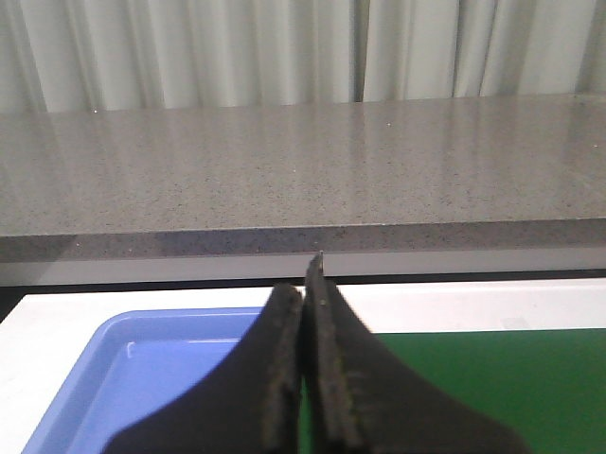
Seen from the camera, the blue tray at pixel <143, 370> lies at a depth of 50.1 cm.
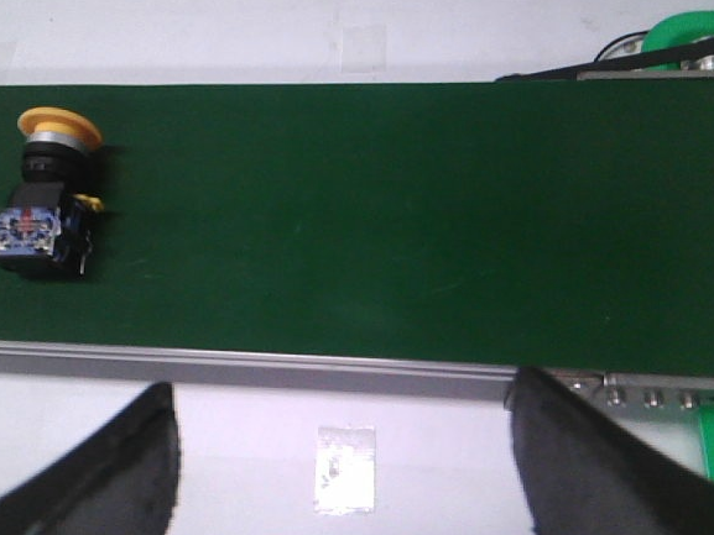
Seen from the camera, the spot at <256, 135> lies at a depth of 31.6 cm.
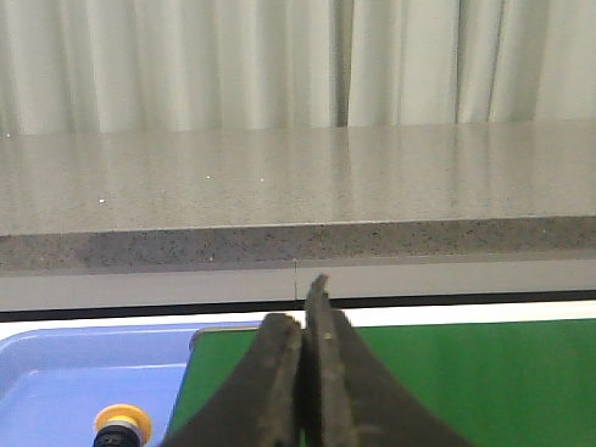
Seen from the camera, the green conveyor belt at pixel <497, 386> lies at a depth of 36.6 cm.
